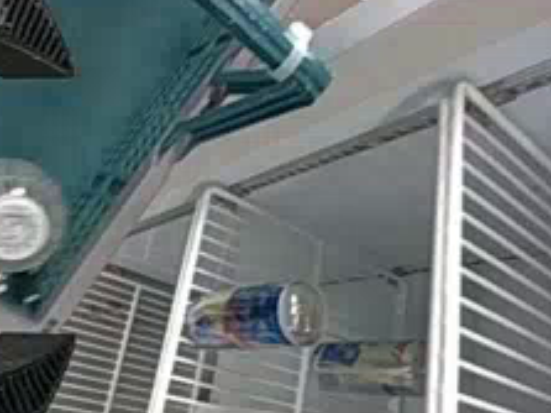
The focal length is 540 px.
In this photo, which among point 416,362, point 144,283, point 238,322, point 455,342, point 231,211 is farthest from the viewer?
point 144,283

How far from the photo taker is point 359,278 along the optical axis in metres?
0.733

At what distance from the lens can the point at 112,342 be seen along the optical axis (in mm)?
920

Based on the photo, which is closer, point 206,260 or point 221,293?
point 221,293

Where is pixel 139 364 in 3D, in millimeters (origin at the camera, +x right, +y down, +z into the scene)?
(-242, 281, 945)

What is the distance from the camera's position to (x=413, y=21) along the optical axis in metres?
0.315

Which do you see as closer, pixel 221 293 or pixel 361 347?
pixel 221 293

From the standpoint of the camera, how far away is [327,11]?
1.175 m

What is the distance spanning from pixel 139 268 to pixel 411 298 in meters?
0.455

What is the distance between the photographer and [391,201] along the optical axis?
523 millimetres

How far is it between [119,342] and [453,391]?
0.770 m

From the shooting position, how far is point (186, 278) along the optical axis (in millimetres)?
501

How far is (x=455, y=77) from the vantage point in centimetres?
34.9

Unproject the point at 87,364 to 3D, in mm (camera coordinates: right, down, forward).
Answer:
(-315, 265, 887)

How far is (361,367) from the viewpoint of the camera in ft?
1.745

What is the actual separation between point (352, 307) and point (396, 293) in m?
0.062

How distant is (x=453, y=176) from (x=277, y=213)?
0.306 meters

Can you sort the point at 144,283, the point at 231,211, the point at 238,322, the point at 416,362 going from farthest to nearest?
the point at 144,283 → the point at 231,211 → the point at 416,362 → the point at 238,322

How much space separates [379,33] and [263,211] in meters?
0.294

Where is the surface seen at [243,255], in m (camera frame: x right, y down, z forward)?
(-0.037, 0.056, 0.610)

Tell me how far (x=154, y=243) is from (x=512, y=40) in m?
0.570

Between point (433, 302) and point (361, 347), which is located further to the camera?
point (361, 347)

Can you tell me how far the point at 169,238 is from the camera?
733mm
